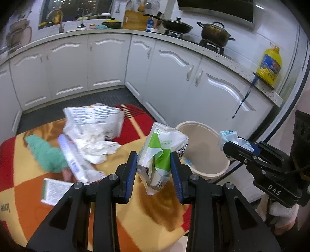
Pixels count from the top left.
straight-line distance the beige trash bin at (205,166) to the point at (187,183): 57 centimetres
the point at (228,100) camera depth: 49 centimetres
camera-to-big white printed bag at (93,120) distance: 22 centimetres
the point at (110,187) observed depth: 7 centimetres
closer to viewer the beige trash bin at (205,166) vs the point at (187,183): The point at (187,183)
